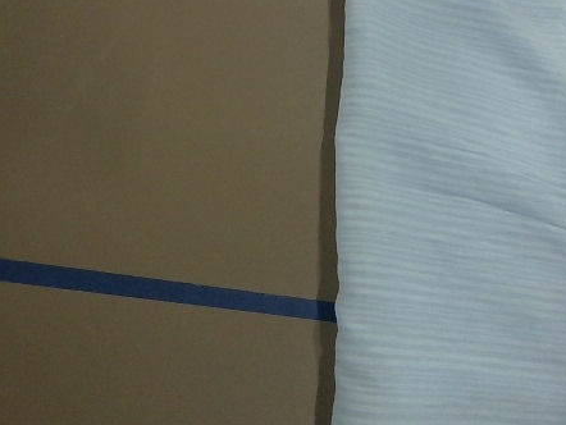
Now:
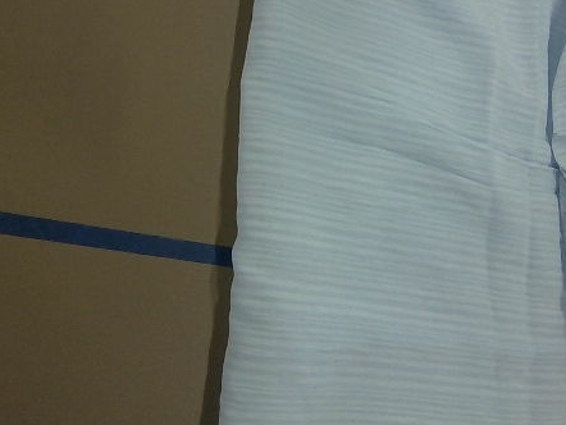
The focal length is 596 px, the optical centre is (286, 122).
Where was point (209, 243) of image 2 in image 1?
[311, 299]
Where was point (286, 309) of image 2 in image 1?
[390, 364]
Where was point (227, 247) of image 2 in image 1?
[328, 302]
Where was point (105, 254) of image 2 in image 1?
[217, 313]
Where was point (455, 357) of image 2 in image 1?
[554, 409]
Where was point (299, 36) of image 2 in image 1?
[388, 91]
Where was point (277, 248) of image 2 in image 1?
[379, 304]
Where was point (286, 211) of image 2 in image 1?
[385, 266]
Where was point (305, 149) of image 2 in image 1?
[400, 203]
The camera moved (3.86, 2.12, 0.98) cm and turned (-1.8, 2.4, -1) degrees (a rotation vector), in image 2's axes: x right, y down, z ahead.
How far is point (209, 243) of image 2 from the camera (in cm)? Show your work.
Same point in image 1: (311, 299)
Lens distortion: small
With the camera's turn undone = (311, 299) rotated by (1.8, -2.4, 1) degrees = (283, 279)
Disparity in x = 283 - 209 = 74 px
Pixels from centre = 283 - 286 = -3 px
Depth = (focal length * move right - pixels from centre * move ahead) / disparity = (596 * 3.86 - (-3) * 0.98) / 74 = (2300.56 - (-2.94)) / 74 = 2303.5 / 74 = 31.1 cm
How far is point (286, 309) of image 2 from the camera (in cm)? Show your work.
Same point in image 1: (390, 364)
Lens distortion: small
With the camera's turn undone = (390, 364) rotated by (1.8, -2.4, 1) degrees = (359, 343)
Disparity in x = 359 - 286 = 73 px
Pixels from centre = 359 - 286 = 73 px
Depth = (focal length * move right - pixels from centre * move ahead) / disparity = (596 * 3.86 - 73 * 0.98) / 73 = (2300.56 - 71.54) / 73 = 2229.02 / 73 = 30.5 cm
